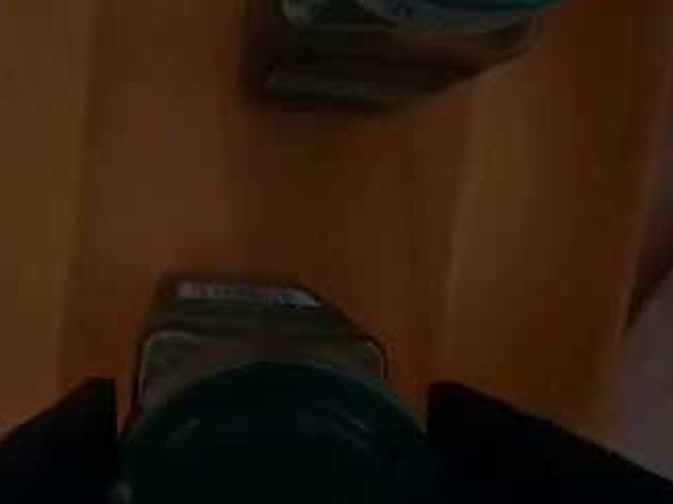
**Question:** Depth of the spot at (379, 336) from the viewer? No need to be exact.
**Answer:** 19 centimetres.

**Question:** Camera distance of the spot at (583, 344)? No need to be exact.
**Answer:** 20 centimetres.

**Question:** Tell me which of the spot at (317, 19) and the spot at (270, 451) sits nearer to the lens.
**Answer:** The spot at (270, 451).

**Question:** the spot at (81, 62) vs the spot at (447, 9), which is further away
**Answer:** The spot at (81, 62).

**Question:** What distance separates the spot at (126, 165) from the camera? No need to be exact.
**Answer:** 18 centimetres.

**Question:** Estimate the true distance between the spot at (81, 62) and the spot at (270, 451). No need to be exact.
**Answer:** 13 centimetres.

